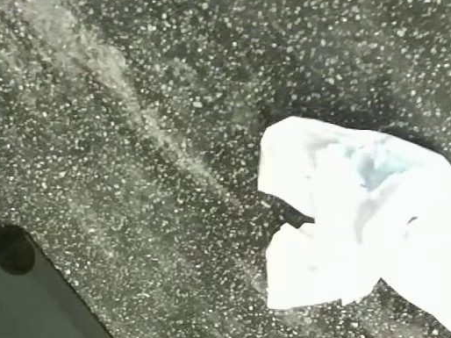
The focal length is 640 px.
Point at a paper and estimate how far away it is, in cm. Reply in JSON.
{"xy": [360, 179], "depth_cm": 30.6}
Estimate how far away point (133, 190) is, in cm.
42.6
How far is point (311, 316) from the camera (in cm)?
44.0
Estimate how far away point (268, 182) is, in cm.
36.0
